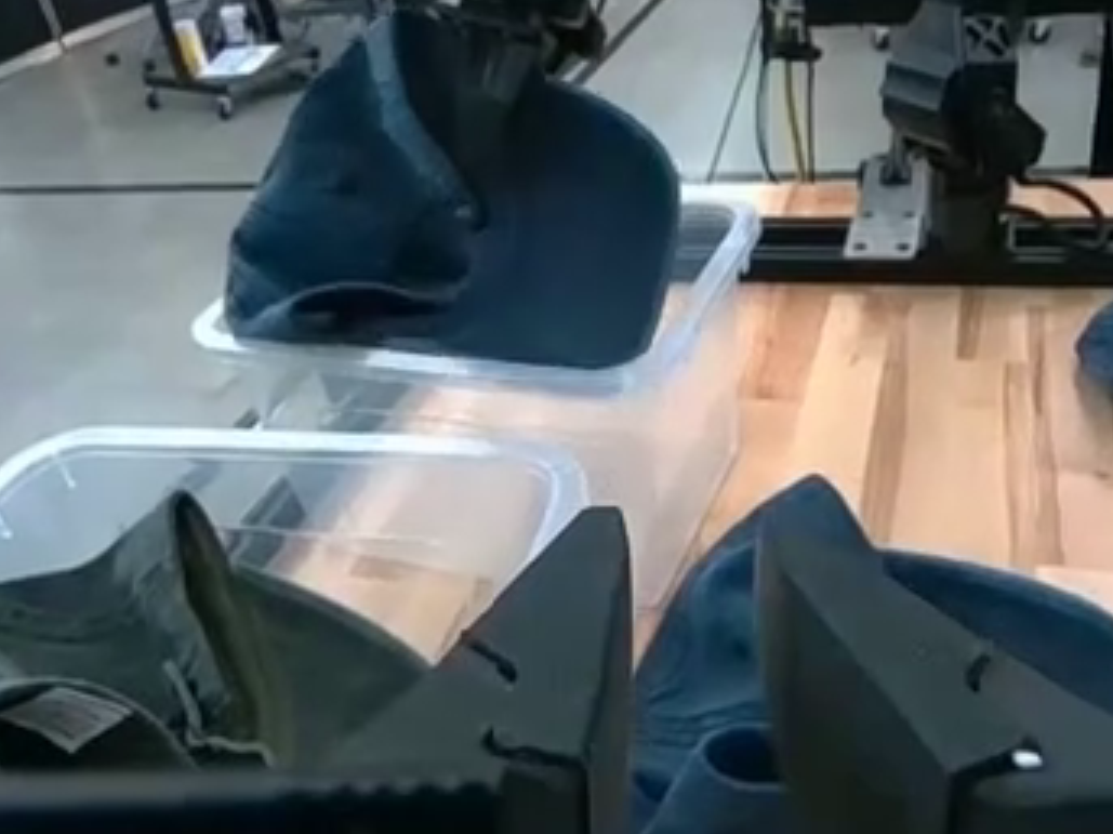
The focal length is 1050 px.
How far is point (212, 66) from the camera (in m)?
4.670
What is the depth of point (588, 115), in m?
0.483
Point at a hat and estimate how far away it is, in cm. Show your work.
Location: (491, 257)
Edge pixels: (268, 170), (679, 206)
Span in pixels = √((679 − 268)² + (206 − 170)²) = 413 px
Actual span ≈ 20.0 cm
Distance = focal length × actual span / span in pixels = 1050 × 20.0 / 413 = 50.8 cm
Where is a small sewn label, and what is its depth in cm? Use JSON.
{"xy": [66, 718], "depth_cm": 29.6}
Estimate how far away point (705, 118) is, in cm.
341.2
